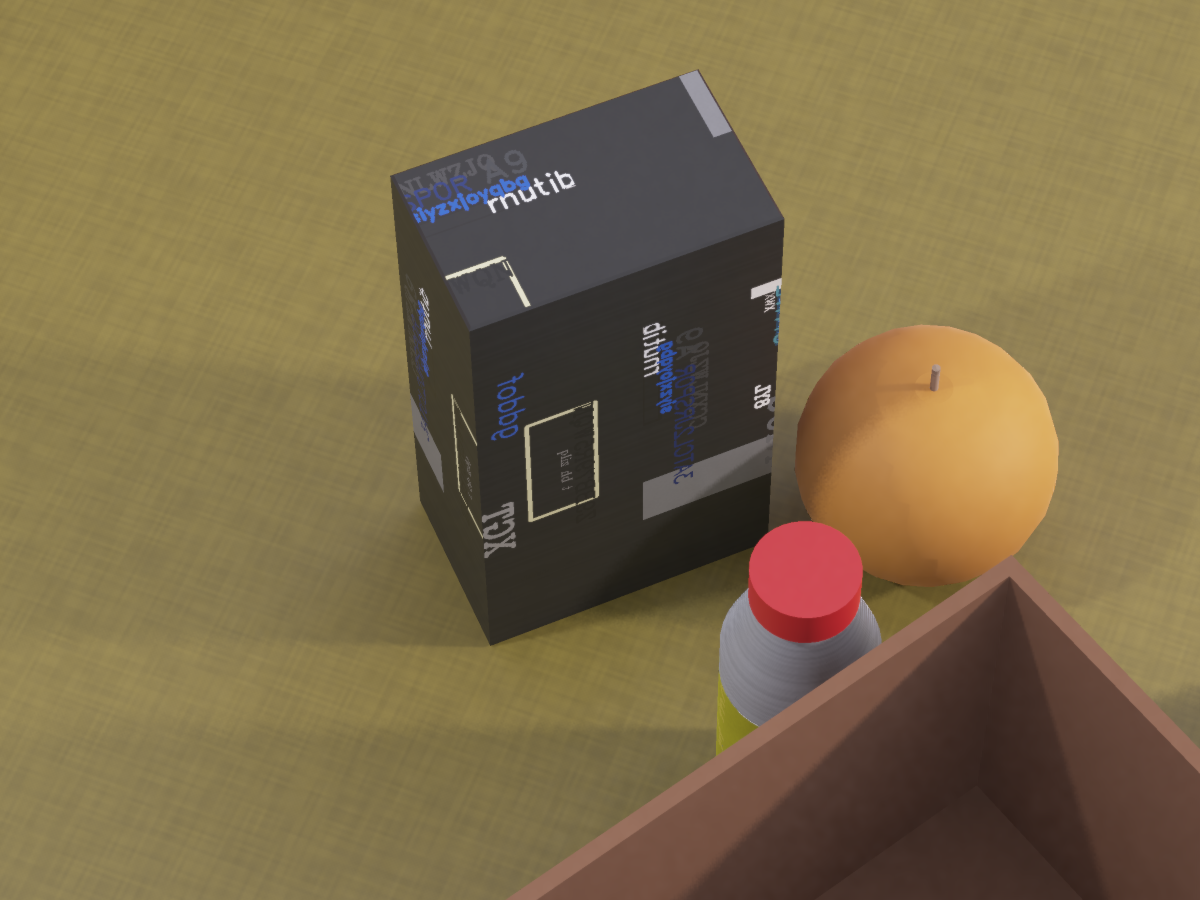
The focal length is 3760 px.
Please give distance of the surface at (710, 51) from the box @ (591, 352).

10.1 inches

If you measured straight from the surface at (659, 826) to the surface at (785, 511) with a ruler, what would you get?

8.2 inches

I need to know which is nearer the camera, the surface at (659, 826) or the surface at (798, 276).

the surface at (659, 826)

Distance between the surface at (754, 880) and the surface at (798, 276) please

9.5 inches

